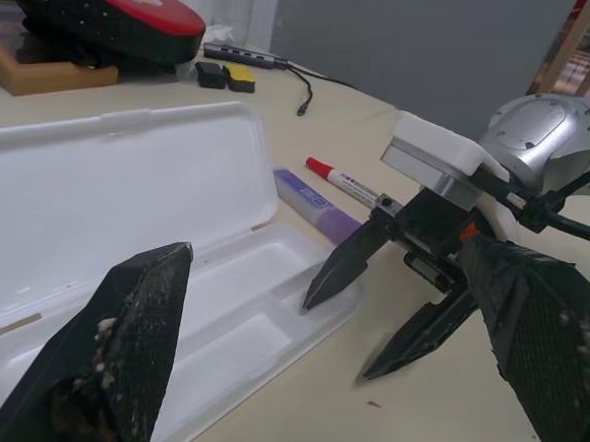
[INFO] nearer of the point at (21, 51) and the purple marker near (316, 204): purple marker near (316, 204)
[INFO] the point at (317, 240) camera distance (cm): 31.5
[INFO] line length the point at (317, 240) to the purple marker near (316, 204) (cm): 3.9
[INFO] Euclidean the point at (533, 183)–the point at (21, 51) (cm): 51.5
